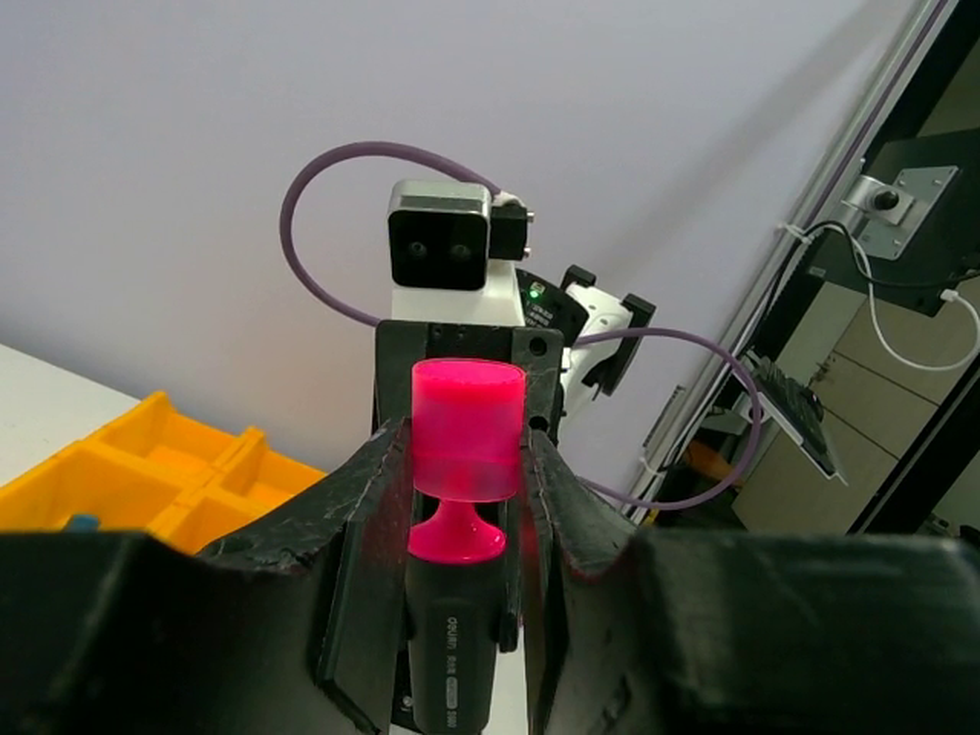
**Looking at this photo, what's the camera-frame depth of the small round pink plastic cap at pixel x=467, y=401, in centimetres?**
Roughly 13 cm.

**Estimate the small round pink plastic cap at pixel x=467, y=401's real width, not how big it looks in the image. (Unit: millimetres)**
Roughly 25 mm.

